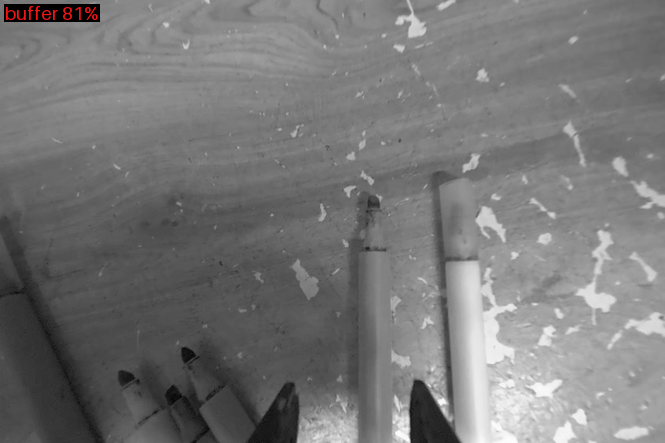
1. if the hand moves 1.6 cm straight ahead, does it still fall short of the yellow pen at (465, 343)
yes
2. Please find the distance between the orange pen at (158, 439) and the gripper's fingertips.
Around 10.0 cm, I'd say.
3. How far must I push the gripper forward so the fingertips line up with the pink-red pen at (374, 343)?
Close to 3.3 cm.
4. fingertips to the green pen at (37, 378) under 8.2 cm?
no
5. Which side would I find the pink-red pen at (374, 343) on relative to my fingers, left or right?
That's right.
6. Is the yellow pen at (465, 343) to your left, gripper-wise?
no
